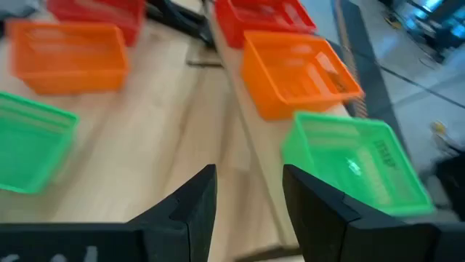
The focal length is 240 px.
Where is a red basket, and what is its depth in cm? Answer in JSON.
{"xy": [280, 15], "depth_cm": 44.4}
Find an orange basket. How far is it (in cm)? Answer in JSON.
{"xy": [298, 77], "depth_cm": 39.2}
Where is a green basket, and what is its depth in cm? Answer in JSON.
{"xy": [344, 148], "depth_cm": 33.3}
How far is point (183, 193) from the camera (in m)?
0.074
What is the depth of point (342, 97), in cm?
30.5
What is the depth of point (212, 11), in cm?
39.2
